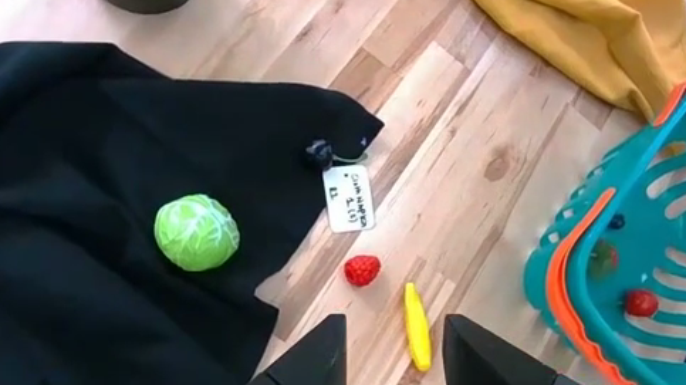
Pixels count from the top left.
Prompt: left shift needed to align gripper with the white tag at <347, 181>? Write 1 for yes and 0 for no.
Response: 1

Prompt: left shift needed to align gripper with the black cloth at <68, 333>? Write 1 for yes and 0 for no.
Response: 1

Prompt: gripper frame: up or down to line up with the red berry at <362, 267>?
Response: Down.

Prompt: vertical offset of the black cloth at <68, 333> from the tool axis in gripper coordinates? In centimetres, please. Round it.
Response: Down by 8 centimetres.

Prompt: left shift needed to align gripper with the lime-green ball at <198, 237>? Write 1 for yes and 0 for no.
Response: 1

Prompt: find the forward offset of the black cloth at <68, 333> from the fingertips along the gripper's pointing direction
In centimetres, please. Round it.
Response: 14 centimetres.

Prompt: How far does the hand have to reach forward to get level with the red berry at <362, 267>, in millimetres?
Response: 218 millimetres.

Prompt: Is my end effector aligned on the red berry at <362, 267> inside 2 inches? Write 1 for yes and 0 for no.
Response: 0

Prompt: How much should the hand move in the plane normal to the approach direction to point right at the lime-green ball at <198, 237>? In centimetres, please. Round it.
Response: Left by 11 centimetres; down by 3 centimetres.

